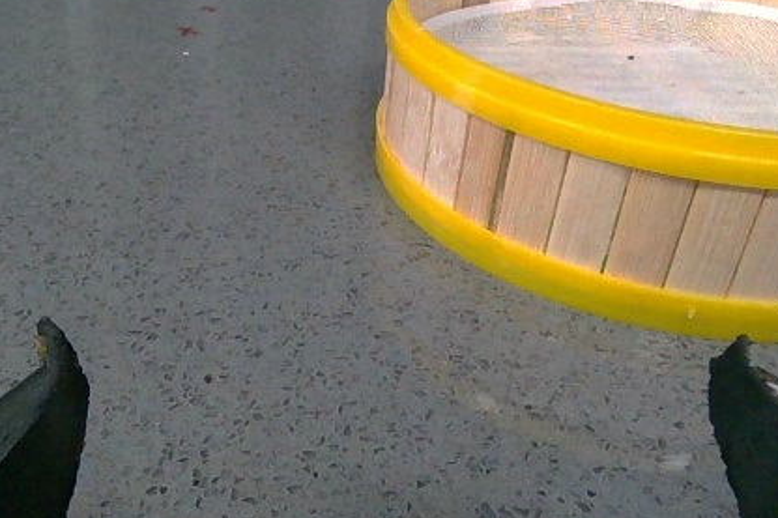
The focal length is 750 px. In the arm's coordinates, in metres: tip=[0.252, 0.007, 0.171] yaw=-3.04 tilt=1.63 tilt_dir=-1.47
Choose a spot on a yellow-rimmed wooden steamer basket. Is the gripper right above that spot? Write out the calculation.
Yellow-rimmed wooden steamer basket: pixel (696, 225)
Spot straight below the gripper: below the image
Gap right in the image ≈ 0.096 m
Gap up in the image ≈ 0.106 m
Image right, in the arm's axes = (cos(yaw), sin(yaw)) = (cos(-3.04), sin(-3.04)) = (-0.995, -0.101)
Image up, in the arm's axes = (-sin(yaw), cos(yaw)) = (0.101, -0.995)
Move = gap right × image right + gap up × image up = 0.096 × (-0.995, -0.101) + 0.106 × (0.101, -0.995) = (-0.085, -0.115) m
Target = tip + move = (0.252, 0.007) + (-0.085, -0.115) = (0.167, -0.108) m
Length of the move = √((-0.085)² + (-0.115)²) = 0.143 m
Lined up (within 0.02 m)? 0.143 ≥ 0.02, so no
